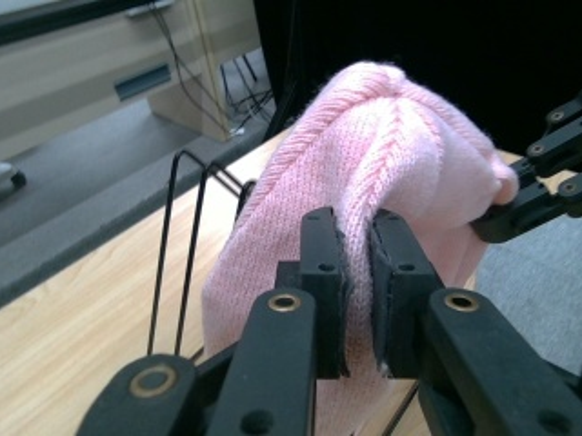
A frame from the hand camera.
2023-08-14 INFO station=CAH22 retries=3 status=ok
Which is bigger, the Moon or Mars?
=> Mars is bigger than the Moon.
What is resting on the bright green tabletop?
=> The tabletop is light tan, not green
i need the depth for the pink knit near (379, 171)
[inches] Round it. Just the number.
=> 4
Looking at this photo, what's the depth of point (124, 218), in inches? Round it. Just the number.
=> 56
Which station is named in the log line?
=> The station in the log line is CAH22.
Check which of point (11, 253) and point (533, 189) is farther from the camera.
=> point (11, 253)
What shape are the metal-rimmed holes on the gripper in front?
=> Round, like small rings
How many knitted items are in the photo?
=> There is one knitted item.
